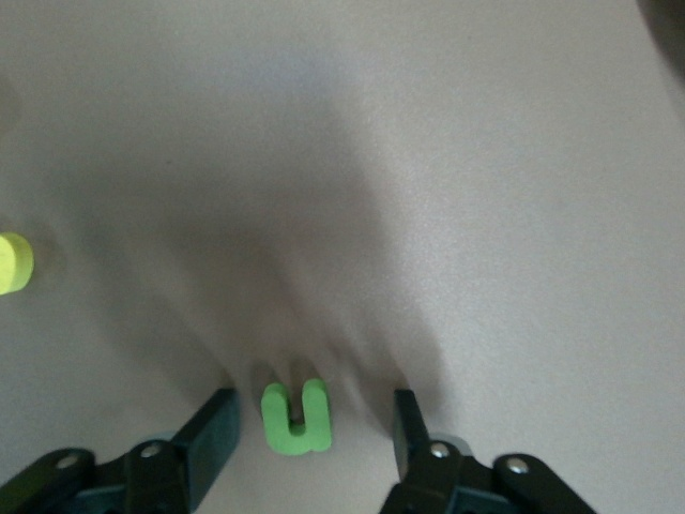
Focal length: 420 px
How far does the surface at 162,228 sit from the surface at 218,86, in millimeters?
52 millimeters
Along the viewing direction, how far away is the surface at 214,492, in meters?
0.15 meters
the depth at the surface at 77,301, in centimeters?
14 centimeters
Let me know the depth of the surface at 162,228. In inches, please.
6 inches
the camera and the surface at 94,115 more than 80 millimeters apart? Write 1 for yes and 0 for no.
1
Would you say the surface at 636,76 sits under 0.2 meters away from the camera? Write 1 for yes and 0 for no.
1
